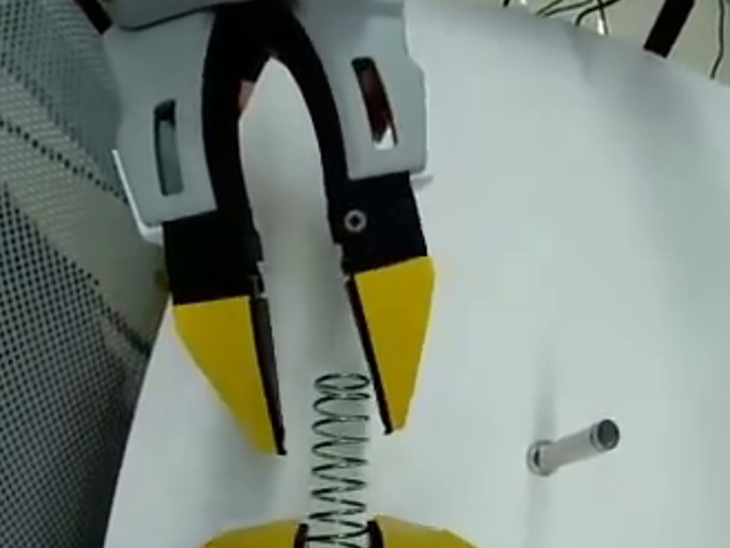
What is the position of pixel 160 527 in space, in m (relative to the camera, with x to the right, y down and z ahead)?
(-0.088, 0.109, 0.168)

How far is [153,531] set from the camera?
166 millimetres

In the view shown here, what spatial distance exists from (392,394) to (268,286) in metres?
0.127

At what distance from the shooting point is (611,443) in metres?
0.142

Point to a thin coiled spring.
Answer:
(343, 449)

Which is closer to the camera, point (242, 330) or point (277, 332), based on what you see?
point (242, 330)

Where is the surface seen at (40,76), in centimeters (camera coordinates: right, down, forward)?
(-13.6, -9.1, 15.5)

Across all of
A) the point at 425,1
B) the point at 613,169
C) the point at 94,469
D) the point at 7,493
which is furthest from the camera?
the point at 425,1

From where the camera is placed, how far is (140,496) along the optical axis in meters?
0.174

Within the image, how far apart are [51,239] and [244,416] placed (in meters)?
0.132

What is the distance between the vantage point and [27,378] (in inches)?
6.35

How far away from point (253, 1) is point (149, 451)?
0.609 ft

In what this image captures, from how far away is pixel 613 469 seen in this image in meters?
0.192

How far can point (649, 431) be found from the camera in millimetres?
203

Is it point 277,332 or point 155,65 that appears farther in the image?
point 277,332

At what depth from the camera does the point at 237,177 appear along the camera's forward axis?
0.126 meters

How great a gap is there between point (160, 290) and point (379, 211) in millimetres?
169

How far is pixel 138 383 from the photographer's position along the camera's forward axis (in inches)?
8.86
